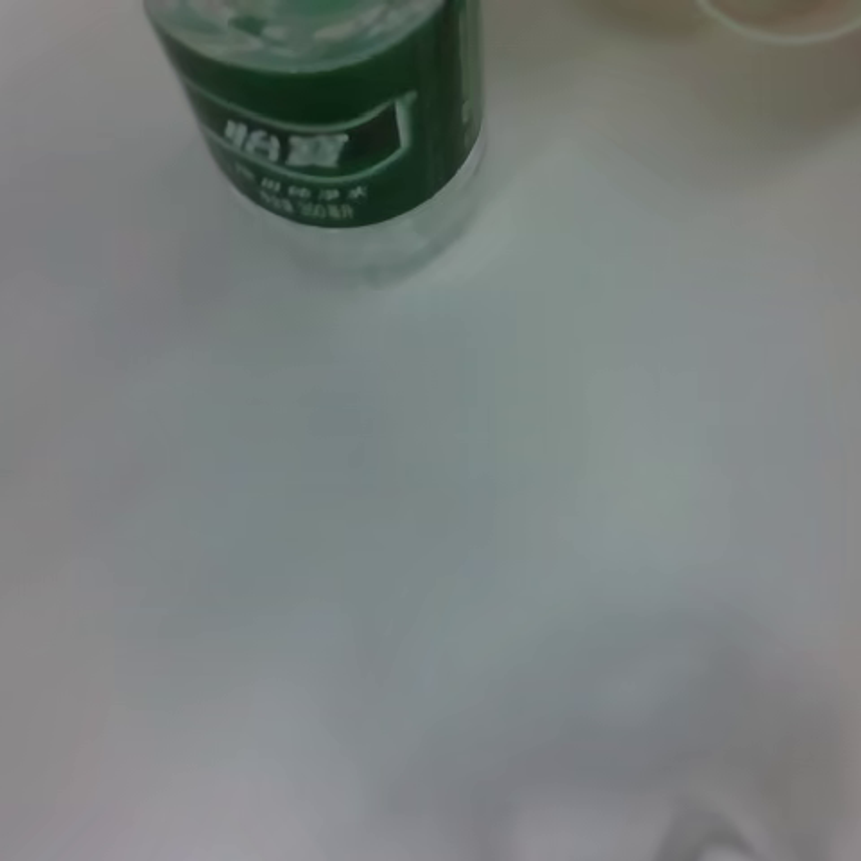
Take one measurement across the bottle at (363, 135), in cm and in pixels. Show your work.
True size ≈ 5.7 cm
Endpoints: (203, 135), (483, 135)
Size in pixels = 483 - 203 = 280 px
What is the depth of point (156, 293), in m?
0.251
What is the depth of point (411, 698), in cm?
22.5
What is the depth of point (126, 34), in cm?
27.1
